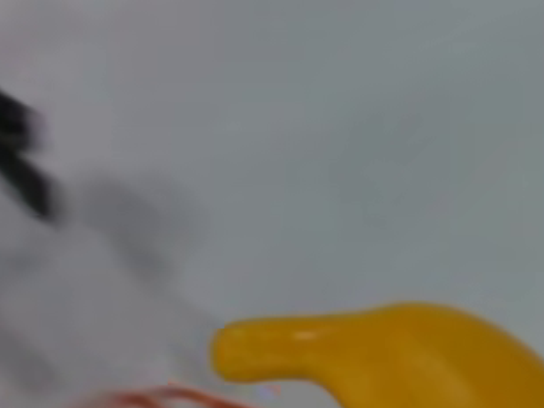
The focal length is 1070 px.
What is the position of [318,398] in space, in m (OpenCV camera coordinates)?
(0.018, 0.074, 0.409)

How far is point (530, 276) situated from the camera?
1.394ft

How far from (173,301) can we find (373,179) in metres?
0.104

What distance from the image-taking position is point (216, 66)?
55.1 cm

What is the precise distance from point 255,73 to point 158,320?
15.2cm

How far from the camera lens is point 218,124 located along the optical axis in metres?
0.522

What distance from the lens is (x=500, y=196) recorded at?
17.92 inches

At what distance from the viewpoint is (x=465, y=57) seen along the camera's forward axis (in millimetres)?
517

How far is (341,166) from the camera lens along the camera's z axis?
1.597 ft

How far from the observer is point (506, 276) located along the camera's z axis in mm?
427

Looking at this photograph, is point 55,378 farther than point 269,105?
No

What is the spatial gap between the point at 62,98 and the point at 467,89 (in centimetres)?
20.7

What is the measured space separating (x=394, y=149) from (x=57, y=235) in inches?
6.24

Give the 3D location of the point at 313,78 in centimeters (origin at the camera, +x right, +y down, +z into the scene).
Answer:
(2.1, -6.2, 53.0)

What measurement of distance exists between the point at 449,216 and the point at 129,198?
5.89 inches

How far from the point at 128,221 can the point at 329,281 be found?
0.104 meters

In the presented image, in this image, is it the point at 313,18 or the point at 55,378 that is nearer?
the point at 55,378

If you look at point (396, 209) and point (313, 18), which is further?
point (313, 18)

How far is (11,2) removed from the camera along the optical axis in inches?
24.56

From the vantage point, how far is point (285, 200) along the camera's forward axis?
480 mm

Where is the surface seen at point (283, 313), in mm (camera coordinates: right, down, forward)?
(5, 45, 439)
